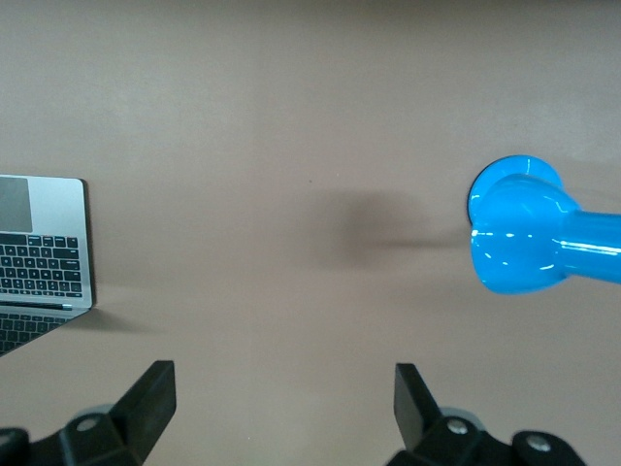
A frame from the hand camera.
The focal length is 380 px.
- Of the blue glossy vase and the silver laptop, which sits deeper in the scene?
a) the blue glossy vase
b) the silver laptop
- b
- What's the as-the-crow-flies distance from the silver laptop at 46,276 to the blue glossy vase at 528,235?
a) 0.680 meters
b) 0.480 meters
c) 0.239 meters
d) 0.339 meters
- a
